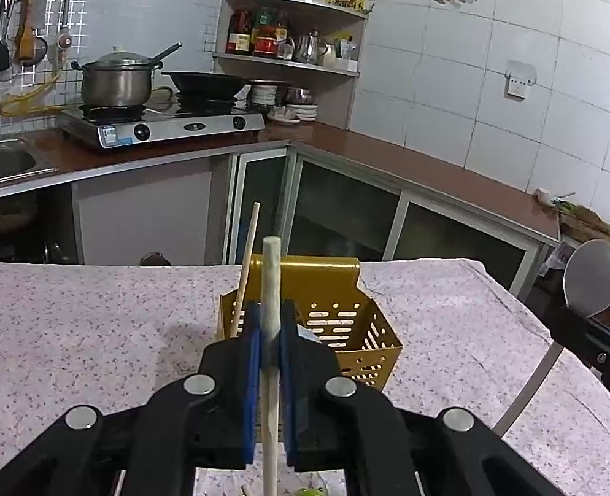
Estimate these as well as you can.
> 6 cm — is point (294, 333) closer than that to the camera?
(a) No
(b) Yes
(a)
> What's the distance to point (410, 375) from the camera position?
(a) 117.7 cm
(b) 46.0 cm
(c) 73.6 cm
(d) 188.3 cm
(b)
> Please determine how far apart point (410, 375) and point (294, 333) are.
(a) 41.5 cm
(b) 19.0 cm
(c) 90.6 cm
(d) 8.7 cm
(a)
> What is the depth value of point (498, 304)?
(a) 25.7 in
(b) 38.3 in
(a)
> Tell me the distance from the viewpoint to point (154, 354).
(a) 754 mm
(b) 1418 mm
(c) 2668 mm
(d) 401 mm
(d)
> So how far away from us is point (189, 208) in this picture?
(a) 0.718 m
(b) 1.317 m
(b)
